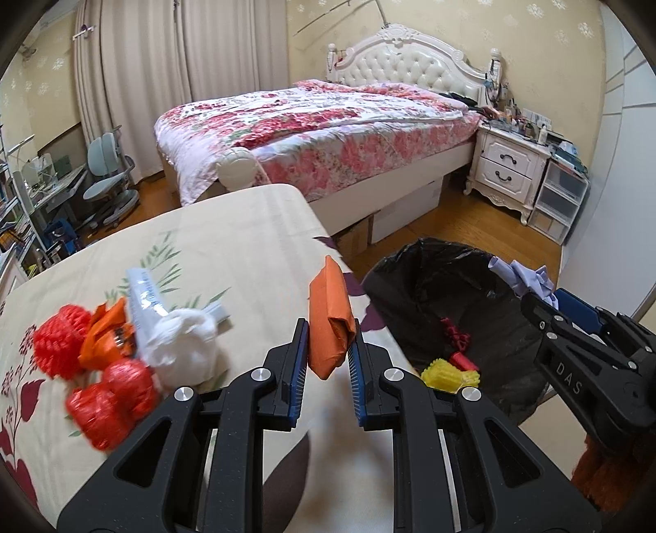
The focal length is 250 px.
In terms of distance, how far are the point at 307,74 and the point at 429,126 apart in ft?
8.47

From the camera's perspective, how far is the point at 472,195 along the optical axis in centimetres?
162.6

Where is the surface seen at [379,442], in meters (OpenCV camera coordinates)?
(0.029, 0.102, 0.118)

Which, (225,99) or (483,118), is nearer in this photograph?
(483,118)

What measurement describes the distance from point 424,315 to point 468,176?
162.9 cm

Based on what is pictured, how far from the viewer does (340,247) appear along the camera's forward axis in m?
1.02

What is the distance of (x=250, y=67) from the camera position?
2157 millimetres

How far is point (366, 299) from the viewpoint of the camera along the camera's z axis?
0.656ft

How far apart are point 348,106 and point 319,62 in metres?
2.46

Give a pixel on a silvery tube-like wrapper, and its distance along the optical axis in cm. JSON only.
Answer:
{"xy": [144, 295], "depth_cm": 16.5}

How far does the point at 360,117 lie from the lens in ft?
2.56

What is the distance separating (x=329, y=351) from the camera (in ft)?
0.30

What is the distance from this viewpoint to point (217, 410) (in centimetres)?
6.3

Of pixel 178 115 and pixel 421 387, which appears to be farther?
pixel 178 115

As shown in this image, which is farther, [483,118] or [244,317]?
[483,118]

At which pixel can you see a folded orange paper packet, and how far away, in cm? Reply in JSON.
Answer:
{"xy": [330, 320], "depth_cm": 9.4}

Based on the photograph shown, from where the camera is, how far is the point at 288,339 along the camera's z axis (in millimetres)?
170

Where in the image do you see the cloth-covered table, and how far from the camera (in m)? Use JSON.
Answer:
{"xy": [230, 246], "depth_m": 0.246}

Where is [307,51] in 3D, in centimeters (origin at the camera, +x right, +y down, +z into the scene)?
(-27.8, -273.1, 237.2)

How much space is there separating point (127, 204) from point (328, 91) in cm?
201.6

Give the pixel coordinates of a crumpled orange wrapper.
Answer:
(107, 332)
